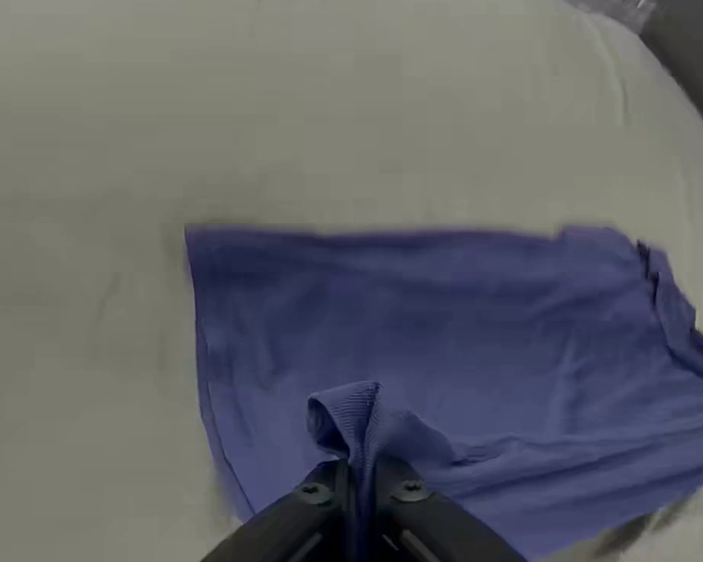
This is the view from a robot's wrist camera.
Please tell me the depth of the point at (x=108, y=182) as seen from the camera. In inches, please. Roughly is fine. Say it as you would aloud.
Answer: fourteen inches
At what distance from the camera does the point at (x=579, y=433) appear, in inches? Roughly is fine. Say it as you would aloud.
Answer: ten inches
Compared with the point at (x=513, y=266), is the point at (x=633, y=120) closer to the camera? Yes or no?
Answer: no
